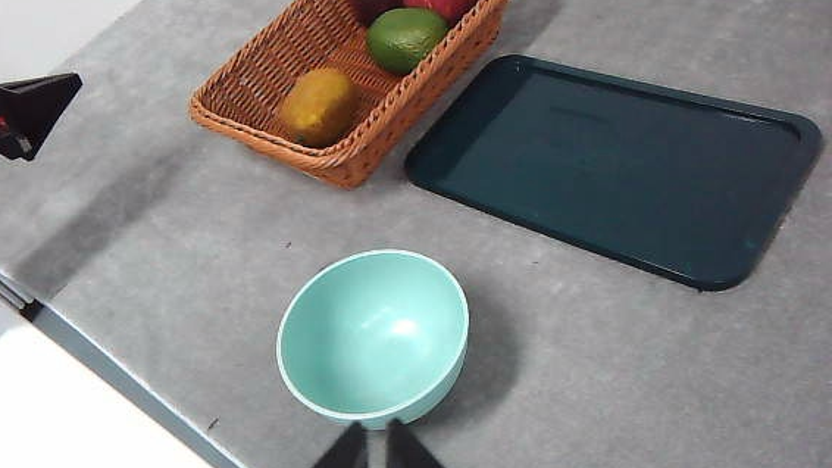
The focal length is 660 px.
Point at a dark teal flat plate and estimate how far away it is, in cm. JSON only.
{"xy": [612, 169], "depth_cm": 48.5}
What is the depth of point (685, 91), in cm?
51.5
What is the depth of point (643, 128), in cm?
50.1
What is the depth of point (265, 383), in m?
0.460
